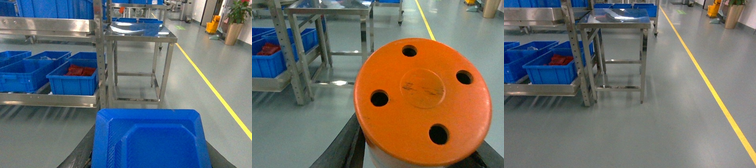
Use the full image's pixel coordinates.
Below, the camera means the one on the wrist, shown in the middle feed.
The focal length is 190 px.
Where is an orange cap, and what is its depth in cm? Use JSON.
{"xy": [422, 103], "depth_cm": 6.4}
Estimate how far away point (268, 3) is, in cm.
111.0
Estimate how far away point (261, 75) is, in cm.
128.0
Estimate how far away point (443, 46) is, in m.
0.070
